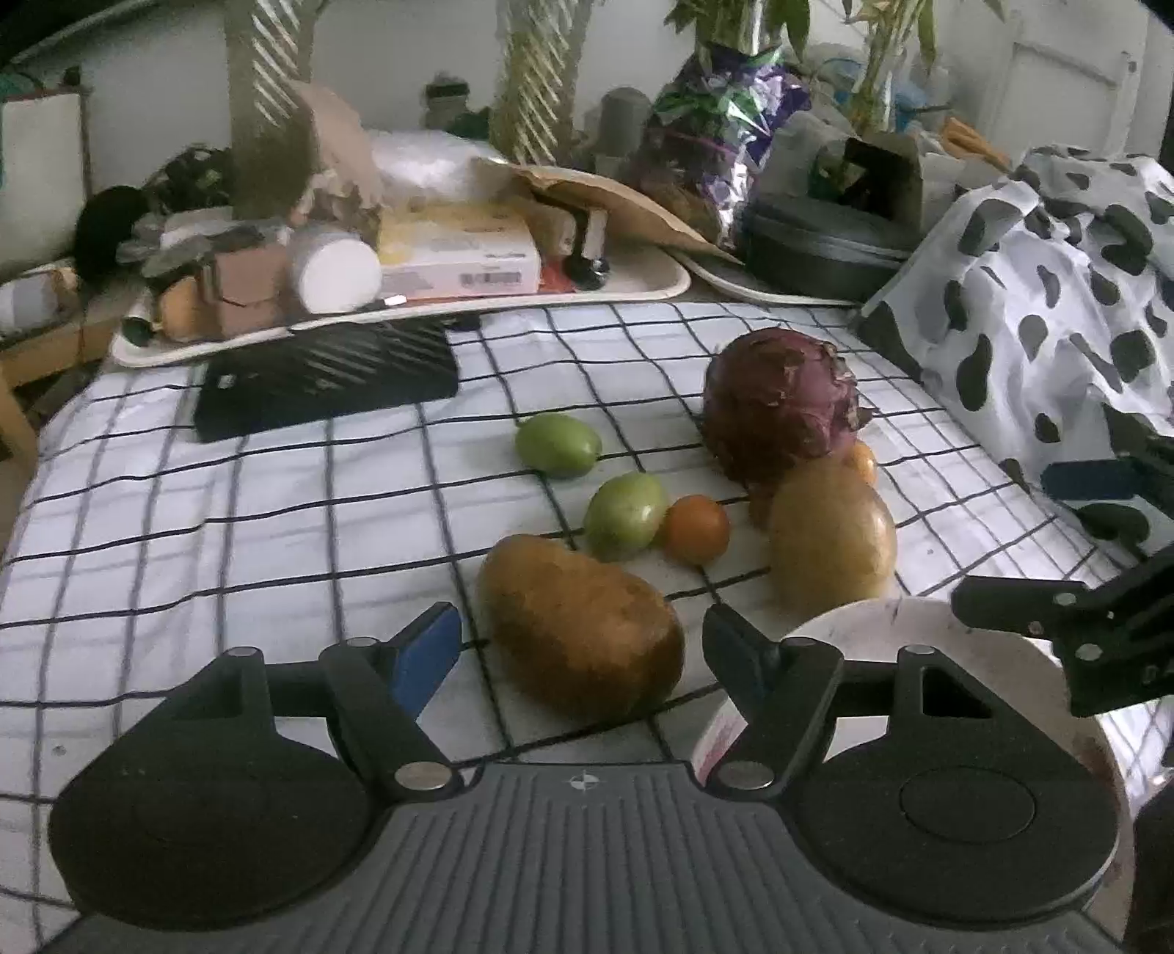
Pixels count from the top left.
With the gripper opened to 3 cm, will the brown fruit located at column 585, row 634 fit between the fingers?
No
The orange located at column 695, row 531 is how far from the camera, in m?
It's roughly 0.204 m from the lens.
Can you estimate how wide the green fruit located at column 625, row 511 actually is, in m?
I'd estimate 0.034 m.
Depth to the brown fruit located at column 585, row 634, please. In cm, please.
14.7 cm from the camera.
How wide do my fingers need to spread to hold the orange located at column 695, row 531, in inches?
Maybe 1.0 in.
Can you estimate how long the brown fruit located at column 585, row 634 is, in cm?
It measures roughly 6.6 cm.
